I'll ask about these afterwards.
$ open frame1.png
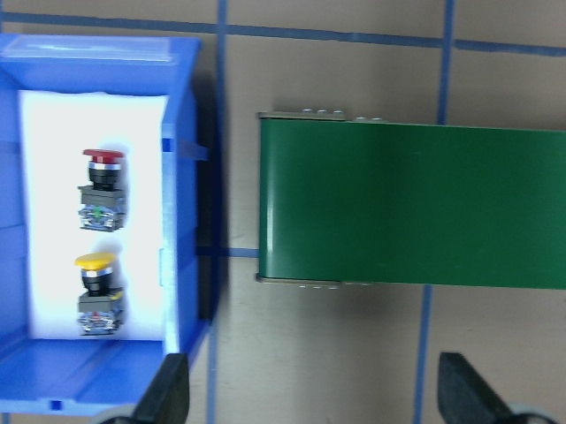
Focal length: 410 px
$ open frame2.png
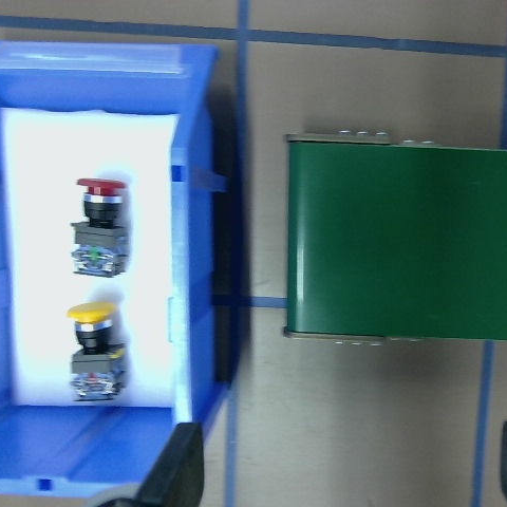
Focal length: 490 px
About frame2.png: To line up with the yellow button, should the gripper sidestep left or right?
Left.
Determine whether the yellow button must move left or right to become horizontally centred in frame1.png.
Right.
